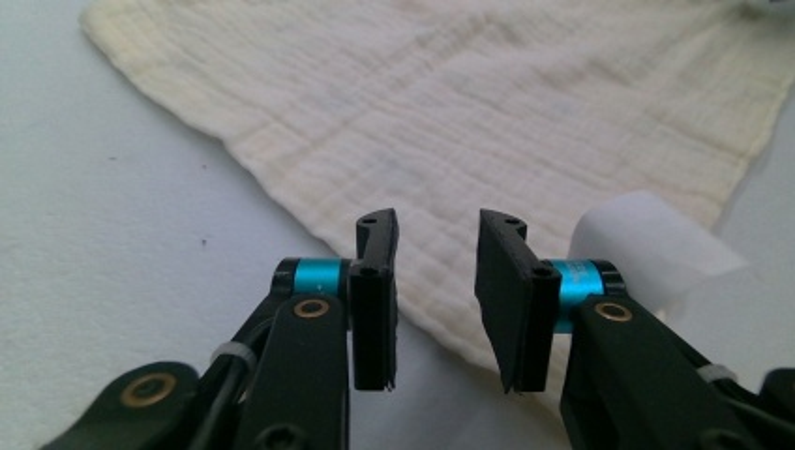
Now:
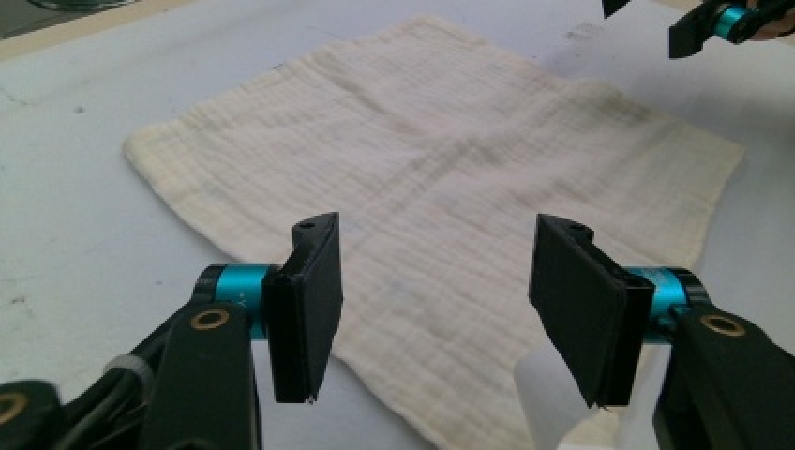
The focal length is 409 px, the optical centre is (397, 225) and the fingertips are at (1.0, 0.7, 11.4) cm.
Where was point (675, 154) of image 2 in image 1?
[739, 35]
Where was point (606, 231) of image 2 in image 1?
[651, 115]
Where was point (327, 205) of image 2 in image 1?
[314, 81]
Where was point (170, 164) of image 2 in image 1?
[133, 37]
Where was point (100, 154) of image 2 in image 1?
[54, 27]
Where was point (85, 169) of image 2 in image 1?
[34, 40]
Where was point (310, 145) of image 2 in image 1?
[298, 22]
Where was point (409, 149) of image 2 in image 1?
[415, 27]
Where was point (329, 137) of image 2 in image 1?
[320, 15]
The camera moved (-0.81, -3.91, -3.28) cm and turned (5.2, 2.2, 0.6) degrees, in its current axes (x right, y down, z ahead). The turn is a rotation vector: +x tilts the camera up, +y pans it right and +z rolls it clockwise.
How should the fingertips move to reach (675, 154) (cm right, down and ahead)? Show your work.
Match in image 1: (739, 35)
Lens distortion: small
With the camera's turn undone = (739, 35) rotated by (-5.2, -2.2, -0.6) degrees = (700, 80)
Shift in y = 80 − 154 = -74 px
Pixels from centre = 80 − 225 = -145 px
Depth = (focal length × move down − pixels from centre × move ahead) ÷ shift = (409 × (-3.91) − (-145) × (-3.28)) ÷ (-74) = (-1599.19 − 475.6) ÷ (-74) = -2074.79 ÷ (-74) = 28.0 cm
Right of the camera ≈ 19.2 cm
Down from the camera ≈ -4.9 cm
Offset = (right, down, depth) − fingertips = (19.2, -4.9, 28.0) − (1.0, 0.7, 11.4) = (18.2, -5.6, 16.6) cm
Between the fingers? no
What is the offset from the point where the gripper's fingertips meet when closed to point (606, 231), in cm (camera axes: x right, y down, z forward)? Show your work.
Match in image 1: (651, 115)
Lens distortion: small
With the camera's turn undone = (651, 115) rotated by (-5.2, -2.2, -0.6) degrees = (624, 154)
Shift in y = 154 − 231 = -77 px
Pixels from centre = 154 − 225 = -71 px
Depth = (focal length × move down − pixels from centre × move ahead) ÷ shift = (409 × (-3.91) − (-71) × (-3.28)) ÷ (-77) = (-1599.19 − 232.88) ÷ (-77) = -1832.07 ÷ (-77) = 23.8 cm
Right of the camera = (x − centre x) × depth ÷ focal length = (606 − 397) × 23.8 ÷ 409 = 12.2 cm
Down from the camera = (y − centre y) × depth ÷ focal length = (231 − 225) × 23.8 ÷ 409 = 0.3 cm
Offset = (right, down, depth) − fingertips = (12.2, 0.3, 23.8) − (1.0, 0.7, 11.4) = (11.2, -0.4, 12.4) cm
Between the fingers? no
